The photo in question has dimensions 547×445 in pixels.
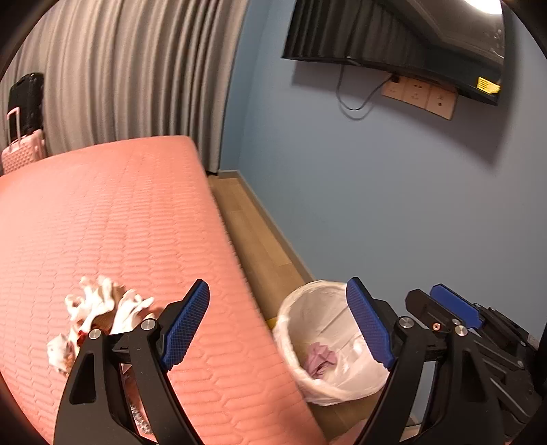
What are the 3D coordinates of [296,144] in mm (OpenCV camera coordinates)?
(89, -403, 1006)

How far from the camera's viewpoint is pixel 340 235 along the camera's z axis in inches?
32.85

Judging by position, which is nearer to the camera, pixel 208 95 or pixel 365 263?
pixel 365 263

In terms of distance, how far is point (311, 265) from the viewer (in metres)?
1.031

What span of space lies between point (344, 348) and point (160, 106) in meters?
1.649

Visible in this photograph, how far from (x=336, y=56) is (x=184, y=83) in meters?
1.132

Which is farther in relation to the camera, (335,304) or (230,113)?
(230,113)

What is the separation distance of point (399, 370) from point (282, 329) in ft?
0.967

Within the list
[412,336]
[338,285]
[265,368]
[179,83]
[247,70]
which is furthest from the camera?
[247,70]

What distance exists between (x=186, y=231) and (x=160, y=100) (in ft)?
4.024

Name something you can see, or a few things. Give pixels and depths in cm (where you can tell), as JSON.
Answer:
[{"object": "pink suitcase", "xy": [20, 154]}, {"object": "crumpled pink tissue", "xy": [321, 360], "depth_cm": 42.9}, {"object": "pink mattress", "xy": [102, 219], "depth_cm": 42.1}, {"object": "white bag", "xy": [325, 342], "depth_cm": 50.2}, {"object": "TV", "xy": [392, 30]}, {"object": "blue wall", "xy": [392, 205], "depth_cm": 60.3}]

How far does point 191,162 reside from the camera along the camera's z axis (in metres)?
0.779

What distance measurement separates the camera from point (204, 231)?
19.23 inches

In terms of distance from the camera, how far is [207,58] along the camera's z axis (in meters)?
1.074

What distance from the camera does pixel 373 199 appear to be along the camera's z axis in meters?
0.668

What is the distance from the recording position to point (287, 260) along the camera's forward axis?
1169 mm

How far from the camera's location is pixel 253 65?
1.246 meters

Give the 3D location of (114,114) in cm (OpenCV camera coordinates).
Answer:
(-118.1, -79.7, 101.8)
